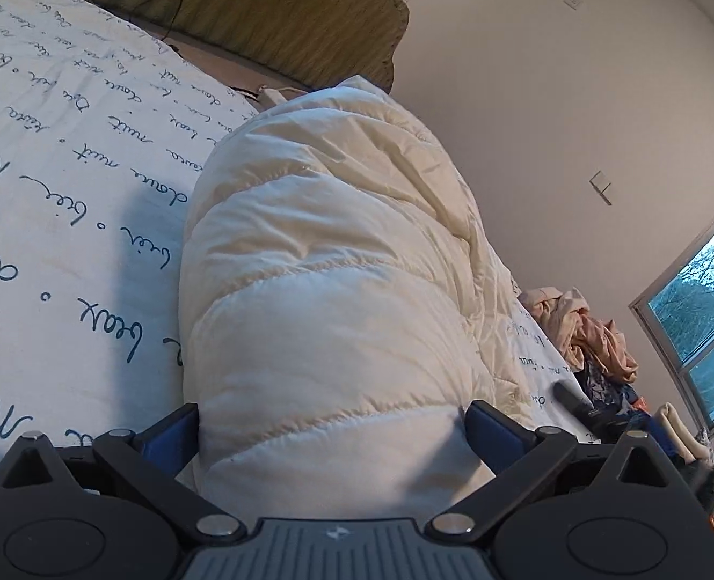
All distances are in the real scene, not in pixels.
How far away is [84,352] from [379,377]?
119 millimetres

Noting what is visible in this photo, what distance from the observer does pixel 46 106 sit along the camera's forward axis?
0.219 m

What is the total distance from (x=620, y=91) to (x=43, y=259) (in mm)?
2413

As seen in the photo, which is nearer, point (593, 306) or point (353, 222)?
point (353, 222)

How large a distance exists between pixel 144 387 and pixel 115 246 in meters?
0.085

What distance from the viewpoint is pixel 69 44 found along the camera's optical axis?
0.301 meters

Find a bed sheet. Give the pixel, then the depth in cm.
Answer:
(19,195), 15.5 cm

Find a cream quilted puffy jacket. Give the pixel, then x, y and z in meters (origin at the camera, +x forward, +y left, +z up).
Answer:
(330,276), at (0.142, 0.009, 0.005)

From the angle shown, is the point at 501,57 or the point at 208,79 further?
the point at 501,57

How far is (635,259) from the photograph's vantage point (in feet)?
5.765

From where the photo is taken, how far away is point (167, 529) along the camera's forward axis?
0.053 metres

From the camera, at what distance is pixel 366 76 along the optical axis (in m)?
1.705

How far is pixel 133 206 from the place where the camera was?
22.0 centimetres

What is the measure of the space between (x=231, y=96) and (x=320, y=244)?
505 millimetres

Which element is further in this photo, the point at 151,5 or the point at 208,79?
the point at 151,5

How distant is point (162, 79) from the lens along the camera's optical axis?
41.2cm

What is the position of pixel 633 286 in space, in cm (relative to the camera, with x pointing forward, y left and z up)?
(178.0, -148.3, 3.7)

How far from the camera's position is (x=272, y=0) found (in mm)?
968

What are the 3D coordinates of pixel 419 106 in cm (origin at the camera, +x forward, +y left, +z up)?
(206.8, -35.5, 102.9)
